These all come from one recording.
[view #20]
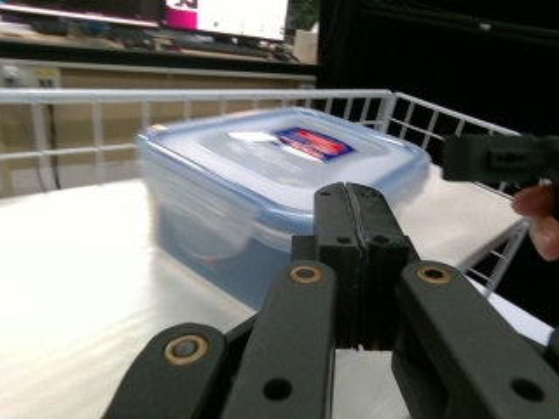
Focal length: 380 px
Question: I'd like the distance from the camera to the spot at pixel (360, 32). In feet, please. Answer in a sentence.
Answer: Seen from the camera, the spot at pixel (360, 32) lies at a depth of 4.4 feet.

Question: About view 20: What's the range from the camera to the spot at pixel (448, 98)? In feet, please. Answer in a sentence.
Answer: The distance from the camera to the spot at pixel (448, 98) is 4.0 feet.

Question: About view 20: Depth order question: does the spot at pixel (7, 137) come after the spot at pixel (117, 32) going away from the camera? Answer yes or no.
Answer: no

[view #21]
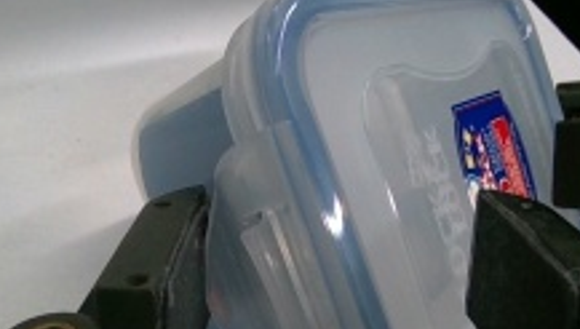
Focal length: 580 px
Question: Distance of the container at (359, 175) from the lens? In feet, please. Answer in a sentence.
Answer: The range from the camera to the container at (359, 175) is 0.3 feet.

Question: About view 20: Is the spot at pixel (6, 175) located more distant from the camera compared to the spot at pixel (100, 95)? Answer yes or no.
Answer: yes

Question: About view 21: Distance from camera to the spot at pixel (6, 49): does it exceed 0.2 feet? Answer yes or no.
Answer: yes

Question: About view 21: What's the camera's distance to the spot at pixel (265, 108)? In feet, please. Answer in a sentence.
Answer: The camera is separated from the spot at pixel (265, 108) by 0.3 feet.

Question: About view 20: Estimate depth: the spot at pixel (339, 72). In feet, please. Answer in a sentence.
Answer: The camera sees the spot at pixel (339, 72) at a depth of 4.6 feet.

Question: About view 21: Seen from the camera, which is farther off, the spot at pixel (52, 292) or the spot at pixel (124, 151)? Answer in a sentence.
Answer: Of the spot at pixel (52, 292) and the spot at pixel (124, 151), the camera is farther from the spot at pixel (124, 151).

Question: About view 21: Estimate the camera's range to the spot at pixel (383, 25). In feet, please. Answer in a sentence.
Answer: The distance from the camera to the spot at pixel (383, 25) is 0.4 feet.

